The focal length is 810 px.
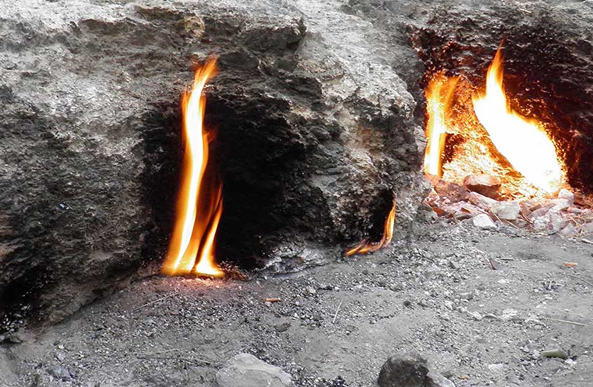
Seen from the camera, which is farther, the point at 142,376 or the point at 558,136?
the point at 558,136

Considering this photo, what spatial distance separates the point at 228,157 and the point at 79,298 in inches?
42.9

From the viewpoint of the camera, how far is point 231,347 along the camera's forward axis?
12.5ft

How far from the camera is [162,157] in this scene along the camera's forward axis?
4.04 m

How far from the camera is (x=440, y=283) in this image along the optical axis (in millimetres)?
4411

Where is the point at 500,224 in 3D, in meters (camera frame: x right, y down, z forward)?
(1.26, 0.19, 5.11)

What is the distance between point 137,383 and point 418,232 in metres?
2.01

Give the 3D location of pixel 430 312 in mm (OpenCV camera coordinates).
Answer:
(681, 605, 4144)

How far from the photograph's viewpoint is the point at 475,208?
5.23 metres

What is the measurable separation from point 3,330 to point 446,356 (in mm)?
2041

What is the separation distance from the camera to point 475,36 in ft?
17.6

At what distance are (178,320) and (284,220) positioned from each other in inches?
36.1

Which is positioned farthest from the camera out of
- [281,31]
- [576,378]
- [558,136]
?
[558,136]

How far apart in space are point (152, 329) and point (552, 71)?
3156mm

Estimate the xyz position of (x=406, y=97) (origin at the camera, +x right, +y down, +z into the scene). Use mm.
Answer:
(654, -571, 4901)

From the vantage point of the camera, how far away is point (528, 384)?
11.7 feet

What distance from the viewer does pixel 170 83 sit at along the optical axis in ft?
13.5

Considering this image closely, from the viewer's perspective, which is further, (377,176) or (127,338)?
(377,176)

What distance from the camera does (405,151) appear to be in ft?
15.9

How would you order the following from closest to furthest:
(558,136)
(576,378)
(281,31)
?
(576,378) < (281,31) < (558,136)

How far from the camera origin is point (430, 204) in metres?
5.13

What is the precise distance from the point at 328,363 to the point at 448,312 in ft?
2.48

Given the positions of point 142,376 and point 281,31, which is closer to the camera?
point 142,376
